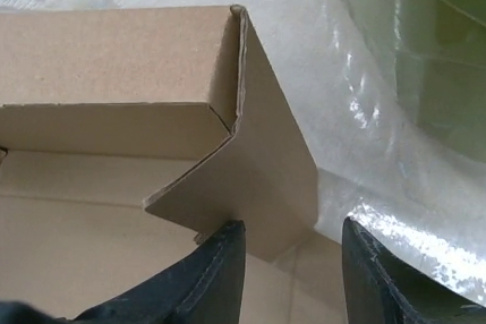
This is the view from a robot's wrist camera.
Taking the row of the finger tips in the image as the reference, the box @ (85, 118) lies above it.
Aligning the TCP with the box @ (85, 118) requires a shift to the left.
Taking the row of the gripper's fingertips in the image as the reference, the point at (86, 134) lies above it.
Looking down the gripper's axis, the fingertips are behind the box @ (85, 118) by 1.5cm.
